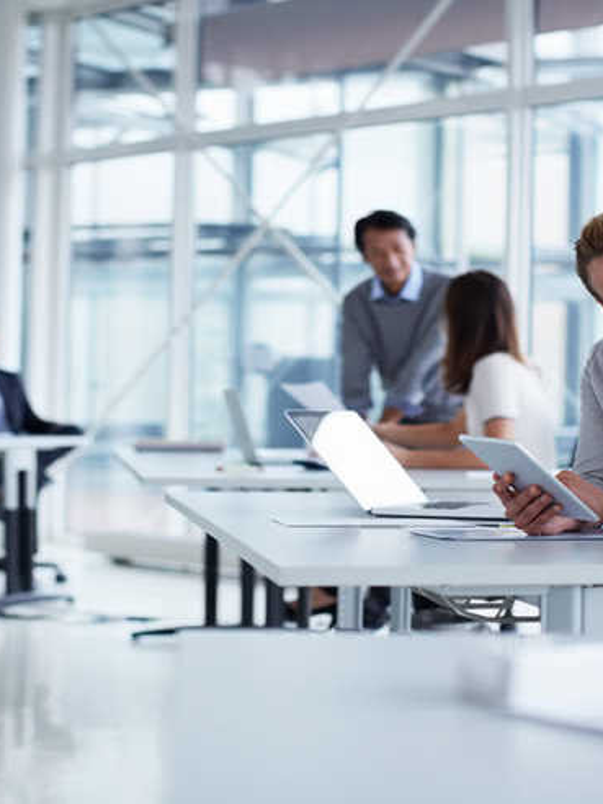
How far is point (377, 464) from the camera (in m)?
2.41
